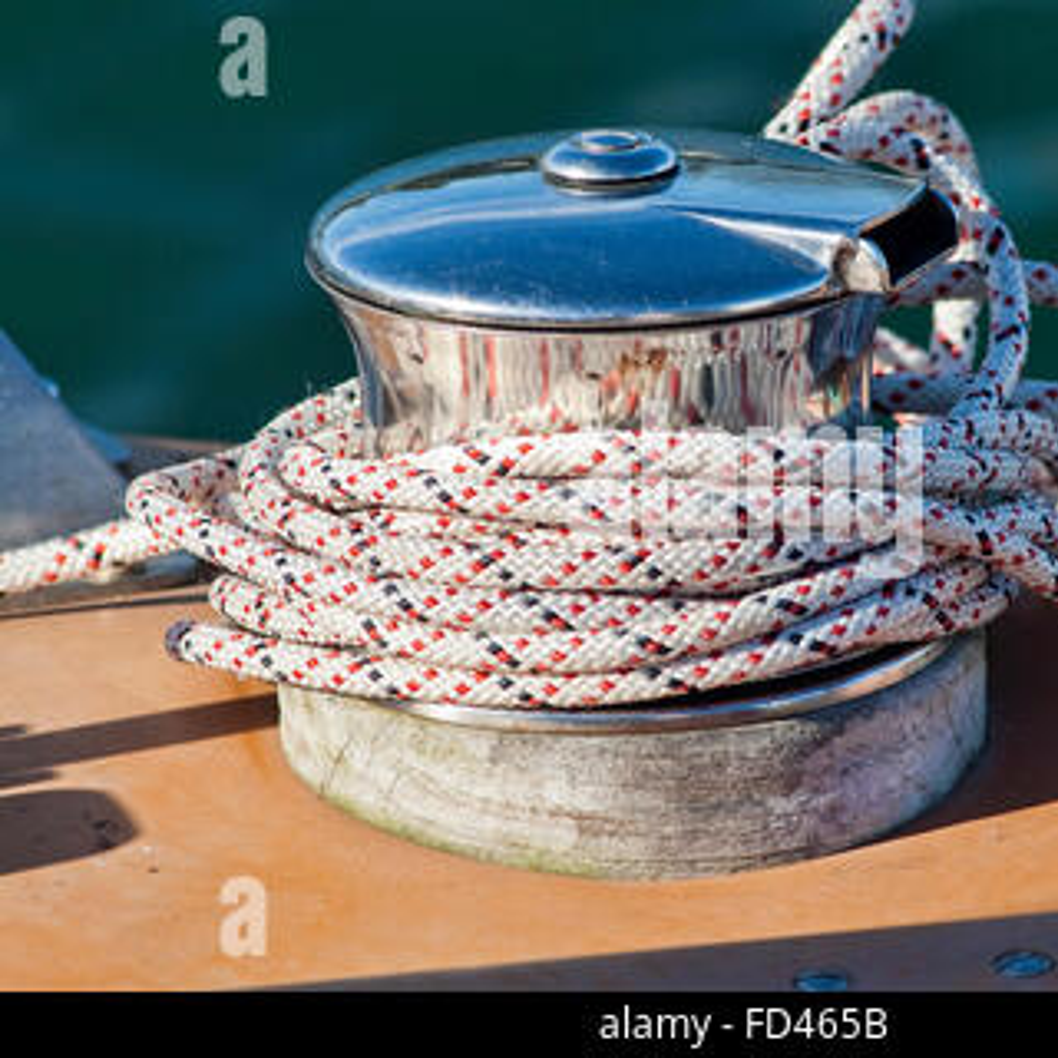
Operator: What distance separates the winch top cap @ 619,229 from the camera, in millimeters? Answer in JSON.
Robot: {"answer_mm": 691}
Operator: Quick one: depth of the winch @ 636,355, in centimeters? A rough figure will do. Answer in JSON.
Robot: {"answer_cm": 68}
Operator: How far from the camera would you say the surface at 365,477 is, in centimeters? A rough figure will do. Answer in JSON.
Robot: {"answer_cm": 71}
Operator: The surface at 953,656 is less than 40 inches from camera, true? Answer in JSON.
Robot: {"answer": true}
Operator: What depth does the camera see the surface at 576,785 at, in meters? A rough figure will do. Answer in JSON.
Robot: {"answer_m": 0.70}
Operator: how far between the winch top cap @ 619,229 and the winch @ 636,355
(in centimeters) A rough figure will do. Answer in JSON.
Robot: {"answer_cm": 3}
